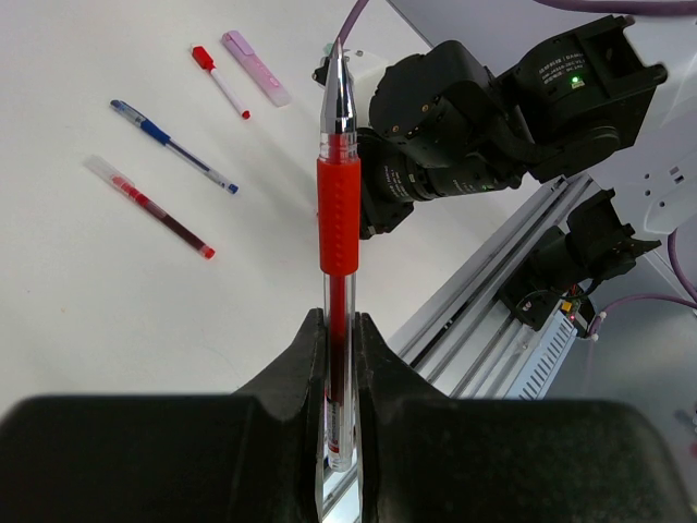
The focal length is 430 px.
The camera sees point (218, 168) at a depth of 444 millimeters.
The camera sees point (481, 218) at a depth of 594 millimeters.
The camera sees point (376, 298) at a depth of 455 millimeters.
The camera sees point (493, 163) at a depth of 298 millimeters.
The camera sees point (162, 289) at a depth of 363 millimeters.
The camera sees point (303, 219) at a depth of 460 millimeters.
